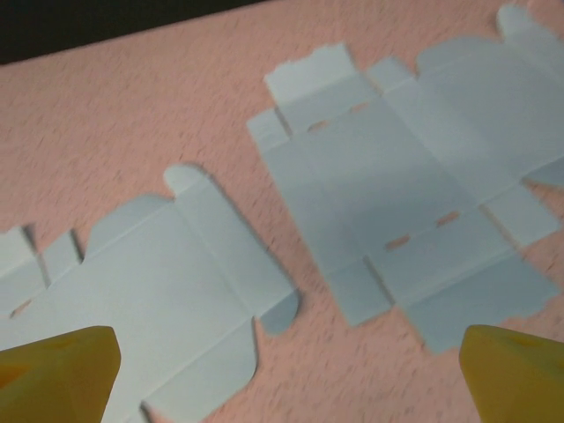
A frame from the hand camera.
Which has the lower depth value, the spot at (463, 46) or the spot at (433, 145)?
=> The spot at (433, 145)
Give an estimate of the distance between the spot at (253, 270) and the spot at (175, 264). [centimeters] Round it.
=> 7 cm
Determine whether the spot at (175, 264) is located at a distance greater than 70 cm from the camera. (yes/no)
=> No
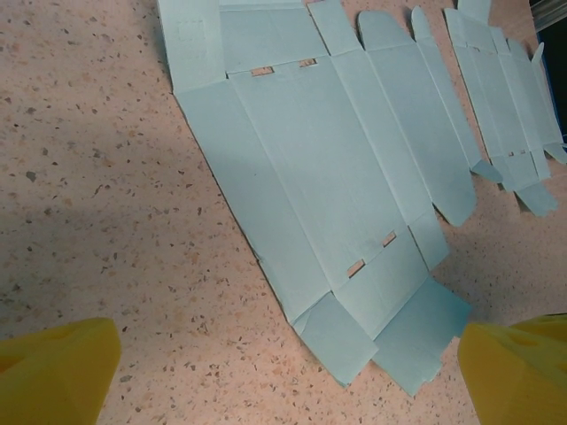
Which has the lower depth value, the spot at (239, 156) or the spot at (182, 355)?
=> The spot at (182, 355)
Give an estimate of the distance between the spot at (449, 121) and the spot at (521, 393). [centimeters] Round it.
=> 35 cm
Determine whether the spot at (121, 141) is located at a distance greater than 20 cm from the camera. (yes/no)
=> No
